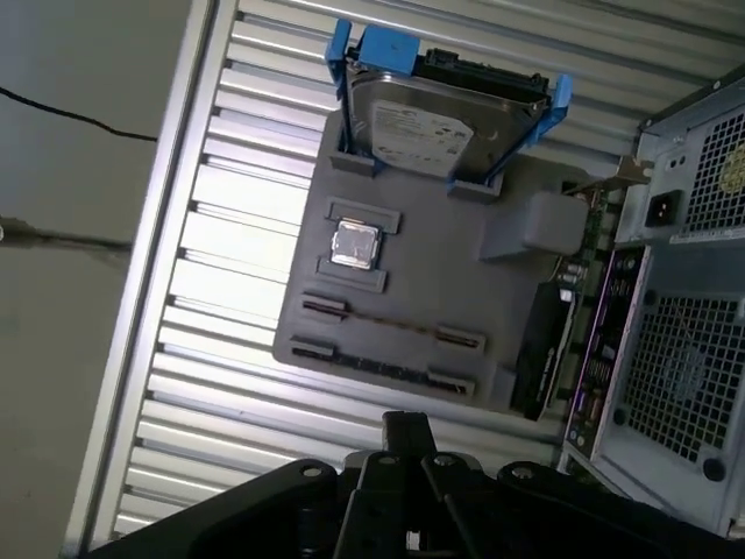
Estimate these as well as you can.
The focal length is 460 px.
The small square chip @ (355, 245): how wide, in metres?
About 0.036m, judging by the image.
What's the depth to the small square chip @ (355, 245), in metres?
I'd estimate 0.352m.
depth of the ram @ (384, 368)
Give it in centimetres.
Roughly 36.3cm.
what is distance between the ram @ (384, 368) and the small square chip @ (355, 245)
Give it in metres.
It comes to 0.100m.
